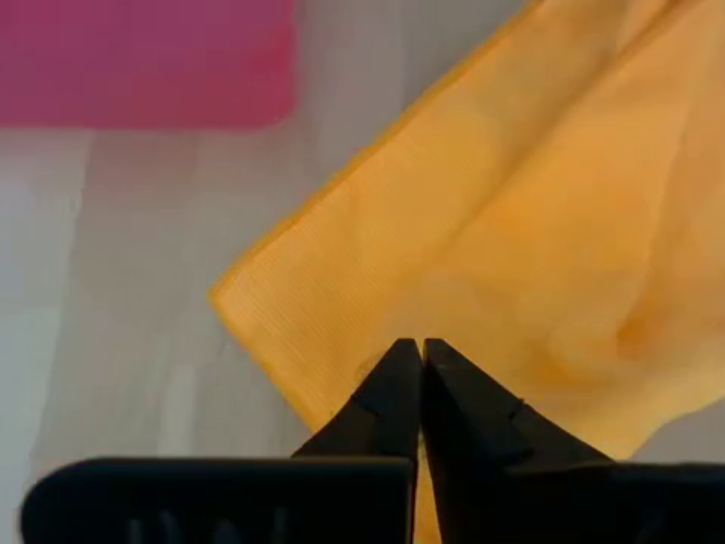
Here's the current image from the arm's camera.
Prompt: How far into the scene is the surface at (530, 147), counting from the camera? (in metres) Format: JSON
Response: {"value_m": 0.218}

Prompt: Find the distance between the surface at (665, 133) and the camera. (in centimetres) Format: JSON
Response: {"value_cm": 21.5}

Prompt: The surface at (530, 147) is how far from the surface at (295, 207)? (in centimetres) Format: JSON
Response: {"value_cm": 10.9}

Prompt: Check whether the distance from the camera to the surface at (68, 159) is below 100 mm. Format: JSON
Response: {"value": false}

